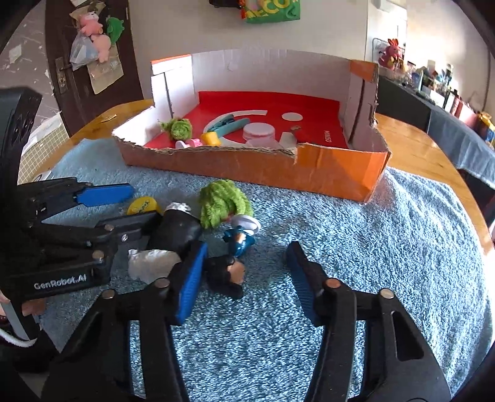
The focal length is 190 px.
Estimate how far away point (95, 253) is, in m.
0.071
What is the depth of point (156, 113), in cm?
23.5
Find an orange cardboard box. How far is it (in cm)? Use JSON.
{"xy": [349, 173], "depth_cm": 12.3}
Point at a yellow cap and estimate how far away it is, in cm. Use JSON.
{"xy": [145, 204], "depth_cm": 14.0}
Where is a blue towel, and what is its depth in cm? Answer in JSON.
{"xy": [402, 224], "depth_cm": 12.6}
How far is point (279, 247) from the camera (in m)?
0.125
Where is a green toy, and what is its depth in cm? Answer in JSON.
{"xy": [220, 200], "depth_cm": 12.6}
